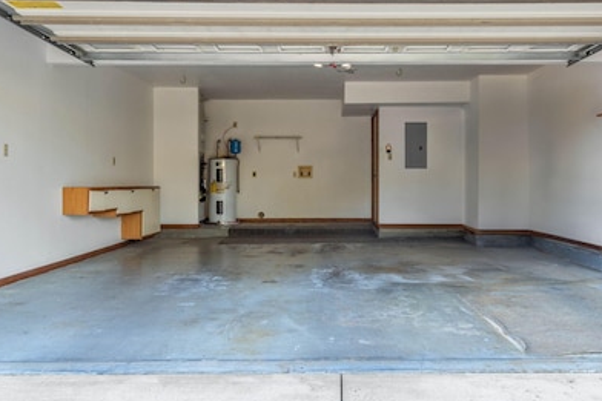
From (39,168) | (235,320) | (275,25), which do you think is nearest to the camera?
(235,320)

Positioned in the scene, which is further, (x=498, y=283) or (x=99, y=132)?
(x=99, y=132)

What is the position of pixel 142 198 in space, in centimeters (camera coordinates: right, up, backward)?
(-231, 3, -651)

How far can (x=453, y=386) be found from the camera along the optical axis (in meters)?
1.88

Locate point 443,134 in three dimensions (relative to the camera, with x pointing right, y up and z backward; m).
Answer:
(2.53, 1.17, -7.31)

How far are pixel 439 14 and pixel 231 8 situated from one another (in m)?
1.55

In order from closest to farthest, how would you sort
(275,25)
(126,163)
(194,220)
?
1. (275,25)
2. (126,163)
3. (194,220)

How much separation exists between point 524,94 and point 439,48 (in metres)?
2.80

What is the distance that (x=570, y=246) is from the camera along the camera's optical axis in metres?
4.89

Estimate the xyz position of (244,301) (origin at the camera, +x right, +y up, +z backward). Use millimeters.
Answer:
(-420, -783, -3393)

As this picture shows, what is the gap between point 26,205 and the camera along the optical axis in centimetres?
434

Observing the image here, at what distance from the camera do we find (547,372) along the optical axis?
198cm

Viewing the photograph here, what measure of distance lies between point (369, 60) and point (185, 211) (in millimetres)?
4605

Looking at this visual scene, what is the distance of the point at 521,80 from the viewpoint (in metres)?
6.00

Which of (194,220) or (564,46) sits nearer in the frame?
(564,46)

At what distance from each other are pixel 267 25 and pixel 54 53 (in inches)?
99.0

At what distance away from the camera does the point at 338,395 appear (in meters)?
1.85

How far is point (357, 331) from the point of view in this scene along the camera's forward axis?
265cm

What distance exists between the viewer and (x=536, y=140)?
18.9 ft

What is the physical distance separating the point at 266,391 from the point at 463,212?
20.2 feet

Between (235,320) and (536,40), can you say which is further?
(536,40)

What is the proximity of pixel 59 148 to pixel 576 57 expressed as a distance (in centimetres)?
556

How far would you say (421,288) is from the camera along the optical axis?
3.69 m
